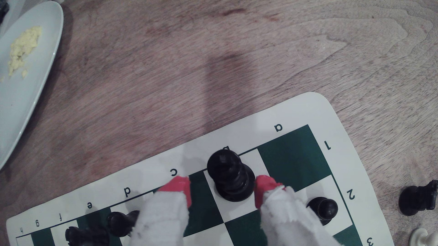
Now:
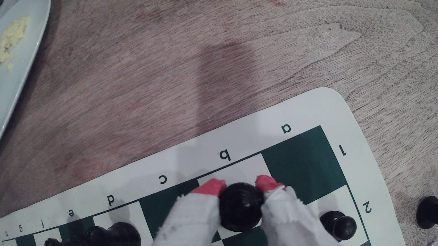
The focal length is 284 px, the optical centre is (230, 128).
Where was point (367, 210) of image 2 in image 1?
[351, 197]
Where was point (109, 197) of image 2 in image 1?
[126, 189]
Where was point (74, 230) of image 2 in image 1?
[92, 221]
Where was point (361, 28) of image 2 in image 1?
[346, 38]
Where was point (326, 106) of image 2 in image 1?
[313, 108]
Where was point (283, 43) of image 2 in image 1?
[276, 54]
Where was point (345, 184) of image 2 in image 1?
[330, 174]
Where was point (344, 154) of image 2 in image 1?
[329, 148]
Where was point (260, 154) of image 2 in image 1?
[256, 149]
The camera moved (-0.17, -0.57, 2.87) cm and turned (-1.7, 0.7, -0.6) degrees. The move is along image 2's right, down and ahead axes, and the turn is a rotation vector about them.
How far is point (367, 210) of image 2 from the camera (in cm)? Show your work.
In image 1: (351, 197)
Lens distortion: too large to triangulate
Depth ~ 13.3 cm
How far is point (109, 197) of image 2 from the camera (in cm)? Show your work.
In image 1: (126, 189)
Lens distortion: too large to triangulate
Depth ~ 15.3 cm
